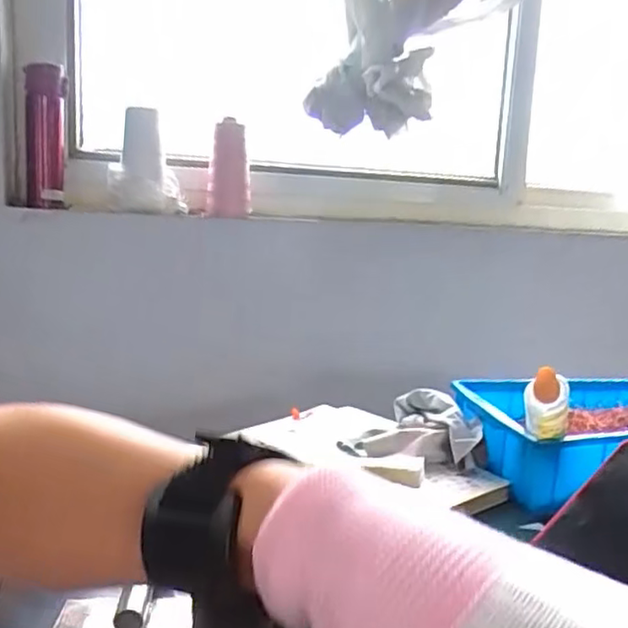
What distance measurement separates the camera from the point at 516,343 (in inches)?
56.81

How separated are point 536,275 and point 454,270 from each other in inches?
6.95

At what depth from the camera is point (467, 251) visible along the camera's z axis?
1304 millimetres

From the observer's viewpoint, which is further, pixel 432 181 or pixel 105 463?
pixel 432 181

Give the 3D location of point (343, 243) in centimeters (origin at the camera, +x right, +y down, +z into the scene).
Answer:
(5.7, -13.8, 123.0)

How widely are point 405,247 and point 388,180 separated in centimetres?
14.0

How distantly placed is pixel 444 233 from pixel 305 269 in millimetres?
288

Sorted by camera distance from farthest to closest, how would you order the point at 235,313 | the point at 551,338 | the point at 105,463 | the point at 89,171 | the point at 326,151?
the point at 551,338, the point at 235,313, the point at 326,151, the point at 89,171, the point at 105,463

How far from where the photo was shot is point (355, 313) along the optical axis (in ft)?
4.582

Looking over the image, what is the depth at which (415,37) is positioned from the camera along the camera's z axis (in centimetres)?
117.5

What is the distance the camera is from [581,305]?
1396 mm

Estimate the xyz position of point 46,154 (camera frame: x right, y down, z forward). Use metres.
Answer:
(-0.404, -0.240, 0.951)

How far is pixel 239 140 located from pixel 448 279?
0.549 m

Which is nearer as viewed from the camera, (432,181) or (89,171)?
(89,171)

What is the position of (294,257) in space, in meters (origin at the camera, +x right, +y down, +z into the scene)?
(-0.038, -0.111, 1.223)

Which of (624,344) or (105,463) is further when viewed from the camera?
(624,344)

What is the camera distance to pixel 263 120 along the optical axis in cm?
102.8

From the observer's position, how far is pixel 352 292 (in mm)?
1350

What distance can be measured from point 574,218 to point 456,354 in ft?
1.292

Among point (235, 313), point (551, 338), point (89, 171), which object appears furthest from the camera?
point (551, 338)

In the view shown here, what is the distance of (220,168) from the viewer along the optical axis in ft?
3.546

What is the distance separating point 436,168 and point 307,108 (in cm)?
31.4

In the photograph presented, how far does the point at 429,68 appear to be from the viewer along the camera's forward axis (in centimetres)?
106.9
